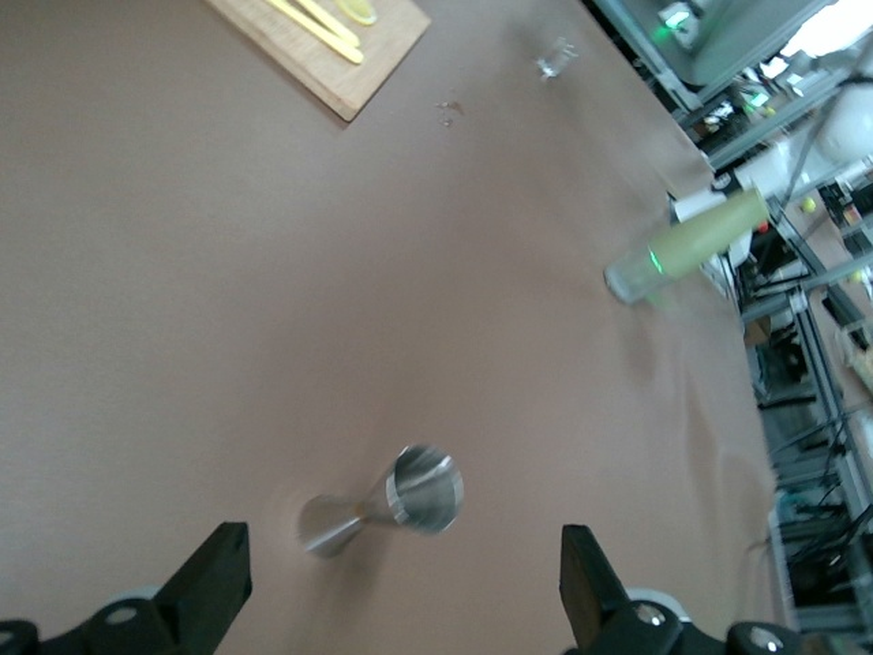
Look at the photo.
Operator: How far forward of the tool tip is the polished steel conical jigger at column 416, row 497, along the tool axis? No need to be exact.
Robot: 13 centimeters
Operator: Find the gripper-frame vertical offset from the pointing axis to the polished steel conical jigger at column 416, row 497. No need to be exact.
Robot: down: 4 centimeters
